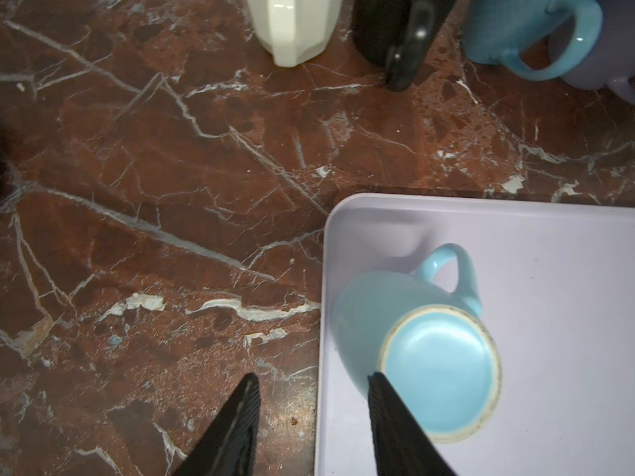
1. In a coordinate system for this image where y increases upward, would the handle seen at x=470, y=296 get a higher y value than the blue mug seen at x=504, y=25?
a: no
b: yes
a
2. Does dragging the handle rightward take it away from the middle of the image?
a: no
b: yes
b
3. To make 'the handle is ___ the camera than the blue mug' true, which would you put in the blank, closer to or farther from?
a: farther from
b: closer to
b
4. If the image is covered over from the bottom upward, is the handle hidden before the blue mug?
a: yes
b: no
a
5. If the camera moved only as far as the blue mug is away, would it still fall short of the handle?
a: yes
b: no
b
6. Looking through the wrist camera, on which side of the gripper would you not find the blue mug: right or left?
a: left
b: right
a
